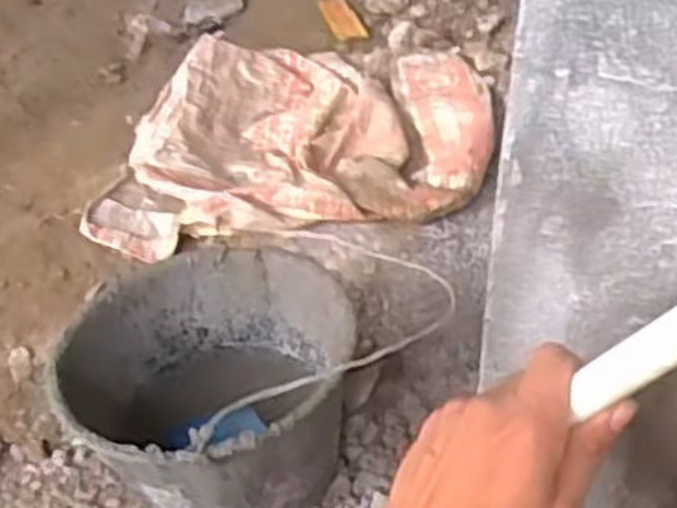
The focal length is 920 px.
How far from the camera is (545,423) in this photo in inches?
15.91

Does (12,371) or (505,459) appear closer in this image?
(505,459)

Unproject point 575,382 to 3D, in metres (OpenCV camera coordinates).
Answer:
(0.107, 0.058, 0.410)

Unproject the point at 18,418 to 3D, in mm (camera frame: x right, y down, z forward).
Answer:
(-331, 171, 964)

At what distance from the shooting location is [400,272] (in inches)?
40.79

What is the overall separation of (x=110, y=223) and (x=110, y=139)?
18.7 cm

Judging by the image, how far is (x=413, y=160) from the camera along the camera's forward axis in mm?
1129

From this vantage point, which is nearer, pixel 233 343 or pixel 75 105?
pixel 233 343

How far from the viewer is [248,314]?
898 mm

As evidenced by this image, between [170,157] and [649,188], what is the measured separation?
0.785m

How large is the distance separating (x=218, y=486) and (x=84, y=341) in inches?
7.45

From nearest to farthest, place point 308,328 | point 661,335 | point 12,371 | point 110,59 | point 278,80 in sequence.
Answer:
point 661,335, point 308,328, point 12,371, point 278,80, point 110,59

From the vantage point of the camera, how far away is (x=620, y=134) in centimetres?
38.2

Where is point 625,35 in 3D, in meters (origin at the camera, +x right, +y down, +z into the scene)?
(0.110, -0.084, 0.352)

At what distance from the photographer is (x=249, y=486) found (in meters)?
0.746

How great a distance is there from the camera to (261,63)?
4.097 ft

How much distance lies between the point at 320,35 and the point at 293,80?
0.552ft

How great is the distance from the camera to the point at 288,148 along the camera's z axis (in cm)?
117.1

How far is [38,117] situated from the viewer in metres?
1.292

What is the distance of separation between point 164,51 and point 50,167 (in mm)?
307

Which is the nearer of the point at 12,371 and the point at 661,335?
the point at 661,335

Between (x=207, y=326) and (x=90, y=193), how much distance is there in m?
0.347

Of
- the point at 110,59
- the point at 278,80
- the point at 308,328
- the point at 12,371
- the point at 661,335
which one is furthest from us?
the point at 110,59
